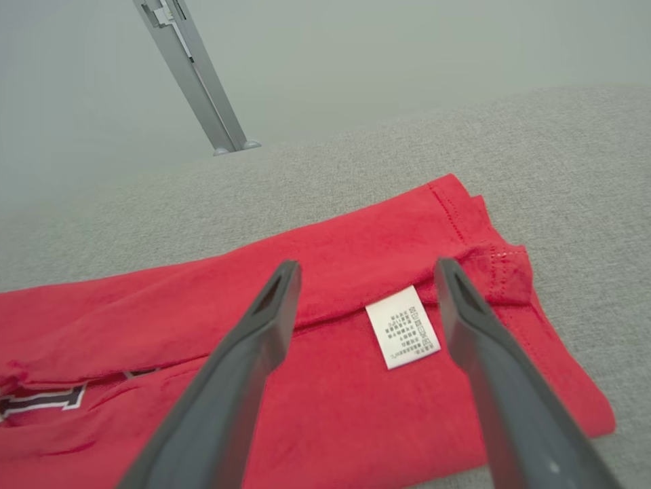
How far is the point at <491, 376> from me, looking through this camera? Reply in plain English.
From where the picture was taken, the point at <491, 376> is about 6.6 cm away.
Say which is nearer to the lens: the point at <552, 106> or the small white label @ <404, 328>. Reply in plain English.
Of the point at <552, 106> and the small white label @ <404, 328>, the one in front from the camera's view is the small white label @ <404, 328>.
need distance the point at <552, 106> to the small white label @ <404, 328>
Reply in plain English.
In the real scene, the point at <552, 106> and the small white label @ <404, 328> are separated by 28.1 cm, point to point.
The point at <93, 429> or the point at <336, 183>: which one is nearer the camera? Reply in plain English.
From the camera's viewpoint, the closer of the point at <93, 429> and the point at <336, 183> is the point at <93, 429>.
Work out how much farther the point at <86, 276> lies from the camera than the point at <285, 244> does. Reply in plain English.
With the point at <285, 244> set to zero depth, the point at <86, 276> sits at 5.4 cm.
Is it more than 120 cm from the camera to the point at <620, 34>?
No
